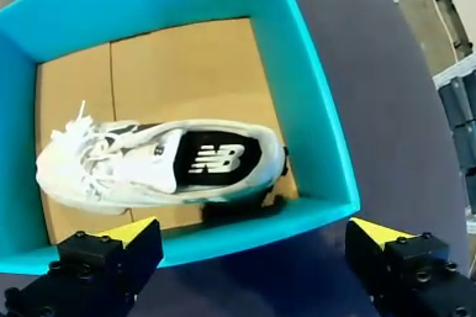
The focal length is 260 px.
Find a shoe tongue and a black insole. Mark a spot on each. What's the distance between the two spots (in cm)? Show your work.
Shoe tongue: pixel (148, 163), depth ~ 19.7 cm
Black insole: pixel (215, 158), depth ~ 20.8 cm
Gap across the image ~ 5.4 cm
Depth gap = 20.8 - 19.7 = 1.1 cm
Straight-line distance = sqrt(gap across the image**2 + depth gap**2) = sqrt(5.4**2 + 1.1**2) = 5.5 cm
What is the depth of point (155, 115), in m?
0.314
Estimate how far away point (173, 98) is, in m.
0.322
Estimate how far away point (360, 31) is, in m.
0.398
